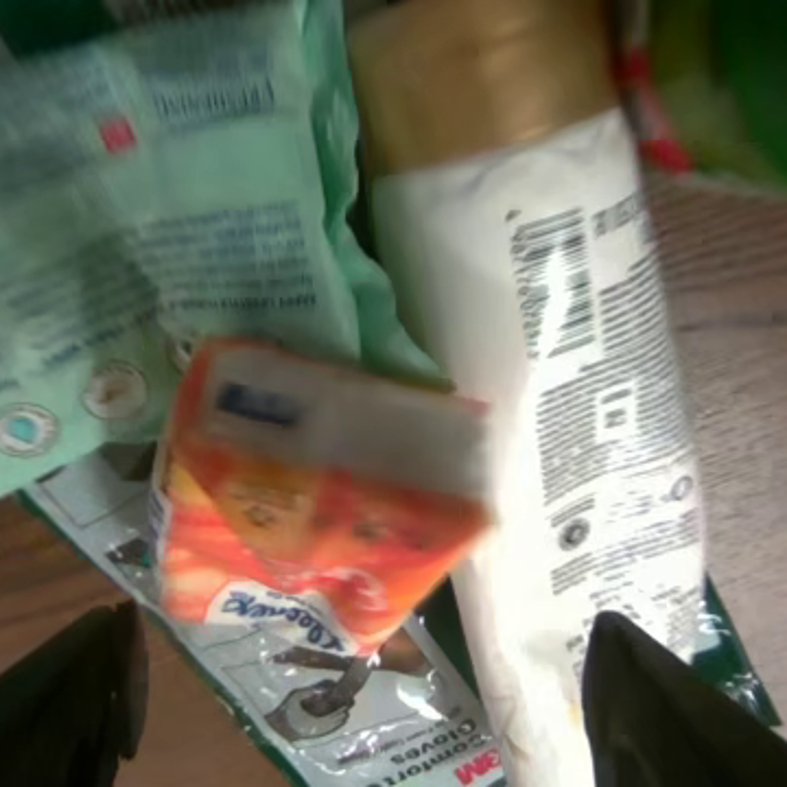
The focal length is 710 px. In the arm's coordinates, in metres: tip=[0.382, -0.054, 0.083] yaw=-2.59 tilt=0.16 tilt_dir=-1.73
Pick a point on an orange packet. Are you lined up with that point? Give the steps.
Orange packet: pixel (320, 477)
Spot straight below the gripper: (330, 562)
Error right in the picture ≈ -0.002 m
Error up in the picture ≈ 0.015 m
Picture right, in the arm's axes = (cos(yaw), sin(yaw)) = (cos(-2.59), sin(-2.59)) = (-0.852, -0.524)
Picture up, in the arm's axes = (-sin(yaw), cos(yaw)) = (0.524, -0.852)
Move = error right · picture right + error up · picture up = -0.002 · (-0.852, -0.524) + 0.015 · (0.524, -0.852) = (0.010, -0.012) m
Target = tip + move = (0.382, -0.054) + (0.010, -0.012) = (0.392, -0.066) m
Distance to move = √(0.010² + (-0.012)²) = 0.016 m
Lined up (within 0.02 m)? 0.016 < 0.02, so yes
